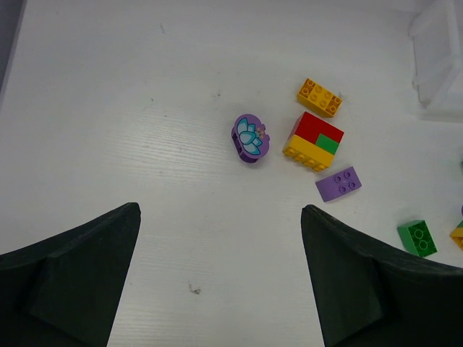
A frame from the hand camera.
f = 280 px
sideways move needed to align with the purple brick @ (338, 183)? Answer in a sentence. Compared with the fingertips, the purple brick @ (338, 183) sits off to the side by 15.8 cm to the right.
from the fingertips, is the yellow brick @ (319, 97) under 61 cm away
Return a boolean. true
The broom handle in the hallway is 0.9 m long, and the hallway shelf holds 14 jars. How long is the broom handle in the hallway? The broom handle in the hallway is 0.9 m long.
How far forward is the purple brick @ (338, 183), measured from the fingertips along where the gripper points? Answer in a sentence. The fingertips would draw level with the purple brick @ (338, 183) after a forward move of 16.2 cm.
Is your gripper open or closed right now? Open
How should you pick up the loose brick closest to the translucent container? Grip its opposite sides gently
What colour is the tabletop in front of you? Light grey or white
